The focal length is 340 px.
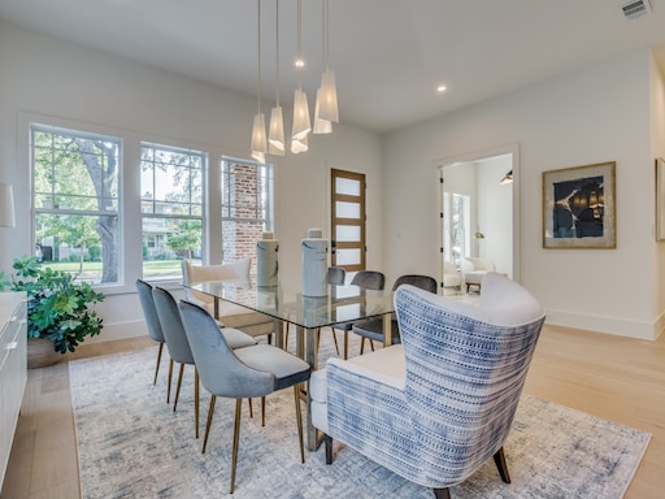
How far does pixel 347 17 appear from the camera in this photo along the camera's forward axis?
311 centimetres

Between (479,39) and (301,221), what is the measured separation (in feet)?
10.4

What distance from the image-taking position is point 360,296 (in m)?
2.38

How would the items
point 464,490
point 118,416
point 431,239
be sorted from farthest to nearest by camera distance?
point 431,239, point 118,416, point 464,490

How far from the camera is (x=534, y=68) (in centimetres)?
425

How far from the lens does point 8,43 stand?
3018 millimetres

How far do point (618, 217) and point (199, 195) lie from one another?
5.03 m

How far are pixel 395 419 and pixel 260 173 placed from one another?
13.9 ft

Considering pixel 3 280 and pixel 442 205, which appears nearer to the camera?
pixel 3 280

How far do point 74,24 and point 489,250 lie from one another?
28.5ft

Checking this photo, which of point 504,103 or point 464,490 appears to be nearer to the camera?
point 464,490

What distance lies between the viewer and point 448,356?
1133mm

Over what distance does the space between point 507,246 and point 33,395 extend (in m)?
8.73

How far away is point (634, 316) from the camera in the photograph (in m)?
4.03

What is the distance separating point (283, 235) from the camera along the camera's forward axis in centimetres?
511

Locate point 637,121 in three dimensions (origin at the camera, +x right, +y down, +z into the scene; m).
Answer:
(3.33, -1.41, 3.98)

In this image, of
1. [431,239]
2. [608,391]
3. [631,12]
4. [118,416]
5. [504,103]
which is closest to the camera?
[118,416]

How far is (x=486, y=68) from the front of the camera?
13.7ft

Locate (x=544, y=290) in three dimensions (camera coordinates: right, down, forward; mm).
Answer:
(2758, 533, 4678)

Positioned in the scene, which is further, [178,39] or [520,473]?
[178,39]

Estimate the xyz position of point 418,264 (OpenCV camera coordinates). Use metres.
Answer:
(1.47, 0.26, 6.03)

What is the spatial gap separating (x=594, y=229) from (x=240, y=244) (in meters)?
4.44

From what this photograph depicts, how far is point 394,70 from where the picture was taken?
415cm
